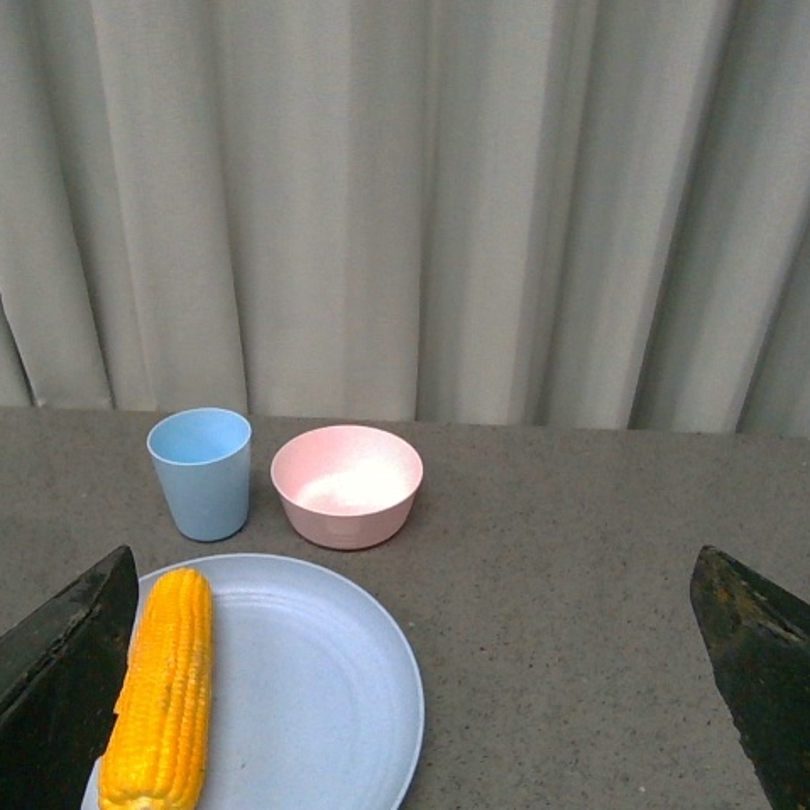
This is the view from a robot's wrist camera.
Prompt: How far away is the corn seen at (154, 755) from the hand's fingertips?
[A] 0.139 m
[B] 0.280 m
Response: B

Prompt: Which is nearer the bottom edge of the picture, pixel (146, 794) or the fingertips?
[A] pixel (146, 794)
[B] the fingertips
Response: A

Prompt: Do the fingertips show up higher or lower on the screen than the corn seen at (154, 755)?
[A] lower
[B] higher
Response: B

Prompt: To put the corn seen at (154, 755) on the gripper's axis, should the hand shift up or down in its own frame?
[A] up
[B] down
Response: B

